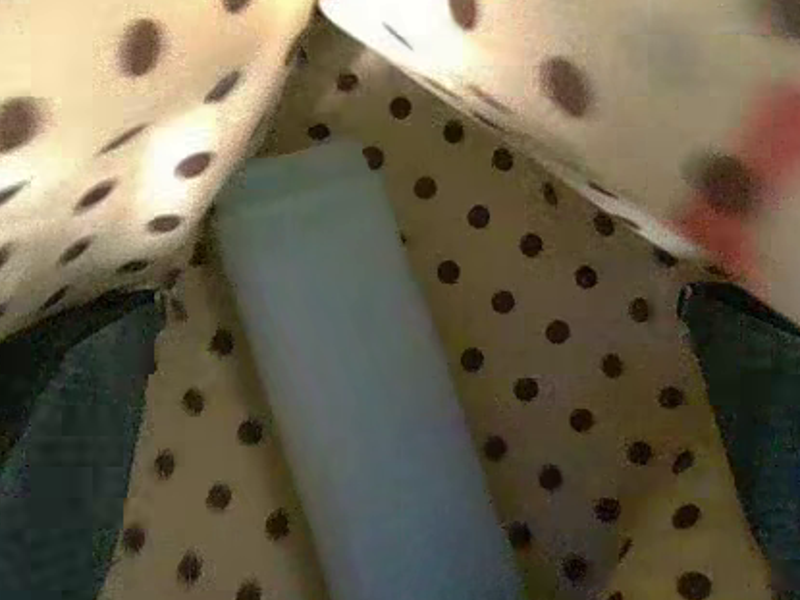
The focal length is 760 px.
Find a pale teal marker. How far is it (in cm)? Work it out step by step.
Position in the image: (363, 462)
Opposite edges: (288, 458), (458, 401)
Span in the image = √((458 - 288)² + (458 - 401)²) = 179 px
Physical span ≈ 2.4 cm
Distance = focal length · physical span / span in the image = 760 · 2.4 / 179 = 10.2 cm
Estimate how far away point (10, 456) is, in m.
0.06
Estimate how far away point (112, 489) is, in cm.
8.2
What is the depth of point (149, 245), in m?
0.09
